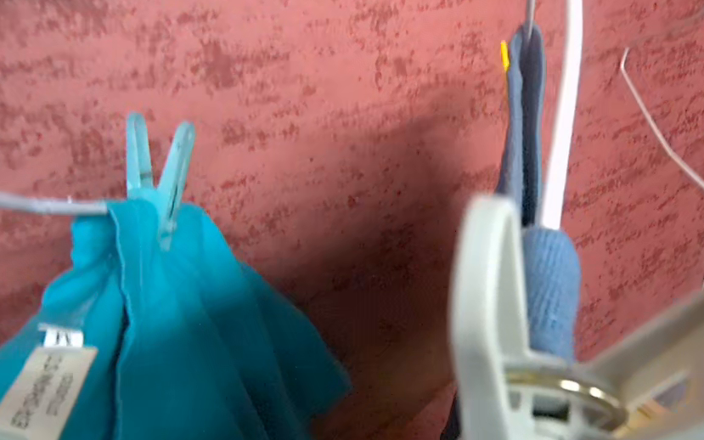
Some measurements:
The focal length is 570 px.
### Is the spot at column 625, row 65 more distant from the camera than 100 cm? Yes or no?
no

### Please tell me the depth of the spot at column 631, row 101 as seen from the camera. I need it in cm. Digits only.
53.5

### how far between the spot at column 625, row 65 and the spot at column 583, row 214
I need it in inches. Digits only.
5.5

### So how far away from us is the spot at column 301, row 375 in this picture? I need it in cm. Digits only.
41.5

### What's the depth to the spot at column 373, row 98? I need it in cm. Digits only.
40.0

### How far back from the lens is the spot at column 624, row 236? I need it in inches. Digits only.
24.0

